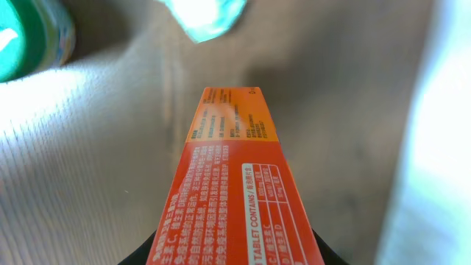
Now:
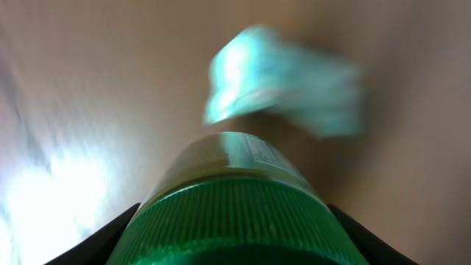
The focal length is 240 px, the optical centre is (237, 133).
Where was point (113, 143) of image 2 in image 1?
out of view
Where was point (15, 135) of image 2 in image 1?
out of view
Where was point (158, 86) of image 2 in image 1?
out of view
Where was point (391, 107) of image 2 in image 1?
[293, 50]
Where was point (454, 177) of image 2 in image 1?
[332, 136]
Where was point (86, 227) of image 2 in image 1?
out of view
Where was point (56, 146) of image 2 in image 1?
out of view
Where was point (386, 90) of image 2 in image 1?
[293, 30]
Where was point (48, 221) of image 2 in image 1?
out of view
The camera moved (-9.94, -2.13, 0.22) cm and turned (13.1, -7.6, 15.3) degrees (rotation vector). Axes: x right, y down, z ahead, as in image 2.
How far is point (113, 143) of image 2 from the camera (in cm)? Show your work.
Match in image 1: out of view, so can't triangulate
Estimated depth ~ 21.0 cm
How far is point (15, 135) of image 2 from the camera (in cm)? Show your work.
Match in image 1: out of view, so can't triangulate
Estimated depth ~ 19.3 cm
